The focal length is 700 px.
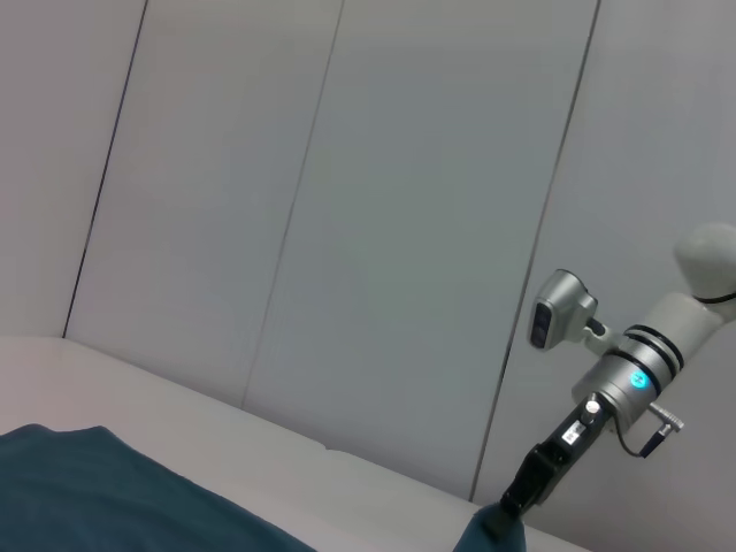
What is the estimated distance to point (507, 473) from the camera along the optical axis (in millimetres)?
906

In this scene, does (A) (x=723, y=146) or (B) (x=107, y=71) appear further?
(B) (x=107, y=71)

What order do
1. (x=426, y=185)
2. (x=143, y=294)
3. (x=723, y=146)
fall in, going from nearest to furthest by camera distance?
(x=723, y=146) < (x=426, y=185) < (x=143, y=294)

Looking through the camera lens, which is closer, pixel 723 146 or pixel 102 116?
pixel 723 146

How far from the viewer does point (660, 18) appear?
0.892 meters

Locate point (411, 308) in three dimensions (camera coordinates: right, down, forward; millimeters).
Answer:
(72, 39, 988)

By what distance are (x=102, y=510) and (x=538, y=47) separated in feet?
2.538

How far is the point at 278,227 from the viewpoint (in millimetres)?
1098

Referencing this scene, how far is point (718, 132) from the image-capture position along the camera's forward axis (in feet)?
2.785

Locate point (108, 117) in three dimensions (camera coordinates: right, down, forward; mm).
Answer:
(-438, -285, 1229)

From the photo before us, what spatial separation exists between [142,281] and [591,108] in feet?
2.494

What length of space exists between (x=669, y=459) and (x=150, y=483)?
0.585m

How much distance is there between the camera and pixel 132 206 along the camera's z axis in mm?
1216

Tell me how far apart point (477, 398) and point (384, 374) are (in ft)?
0.454

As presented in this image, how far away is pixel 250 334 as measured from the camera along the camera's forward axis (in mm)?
1101

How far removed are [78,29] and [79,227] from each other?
326mm

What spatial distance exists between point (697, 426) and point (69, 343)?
3.195ft

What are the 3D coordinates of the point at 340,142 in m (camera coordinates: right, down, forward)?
(-0.030, -0.213, 1.069)

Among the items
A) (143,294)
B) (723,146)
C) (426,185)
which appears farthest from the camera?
(143,294)

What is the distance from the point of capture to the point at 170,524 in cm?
58.2

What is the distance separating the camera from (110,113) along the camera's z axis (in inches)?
48.53

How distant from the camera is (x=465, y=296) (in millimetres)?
956

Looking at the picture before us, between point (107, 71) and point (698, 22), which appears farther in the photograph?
point (107, 71)
